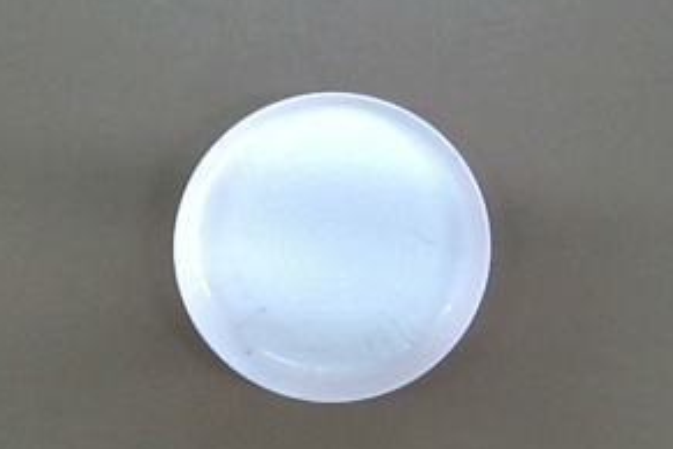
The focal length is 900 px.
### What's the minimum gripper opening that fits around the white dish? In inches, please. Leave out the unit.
7.3

